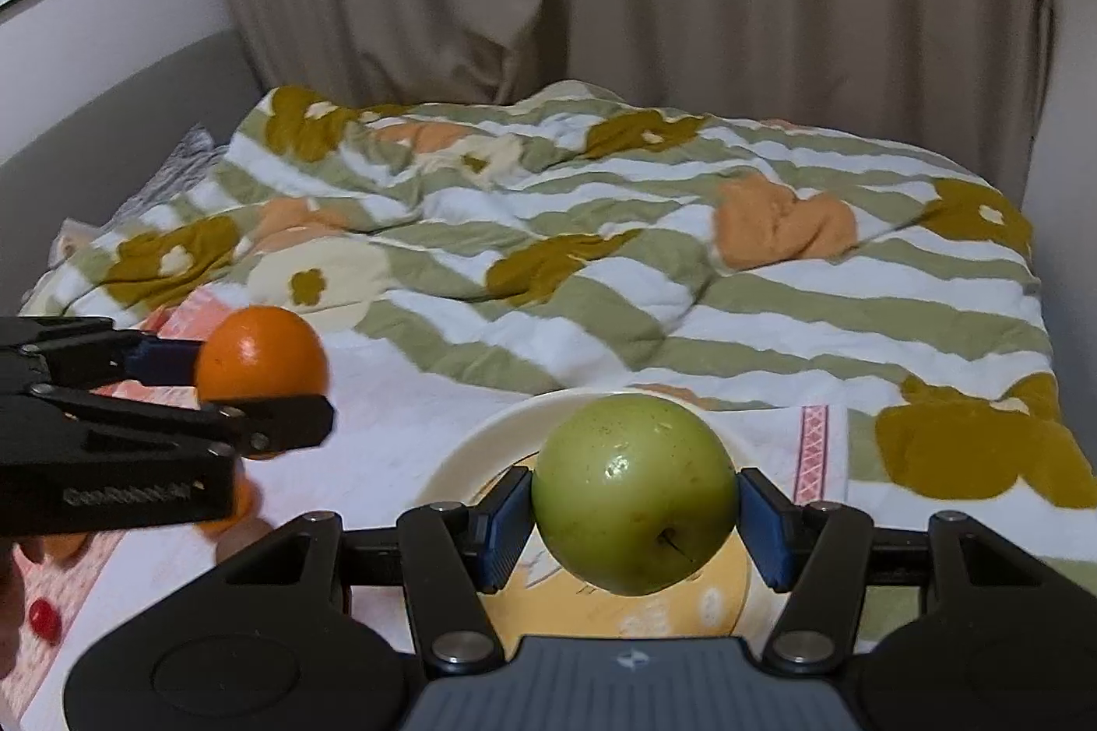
- Edge to edge, how wide is the green apple?
- 0.046 m.
- need distance the green apple at (633,482) to the orange at (261,352)
- 0.142 m.
- Which one is closer up, the orange at (261,352) or the green apple?
- The green apple.
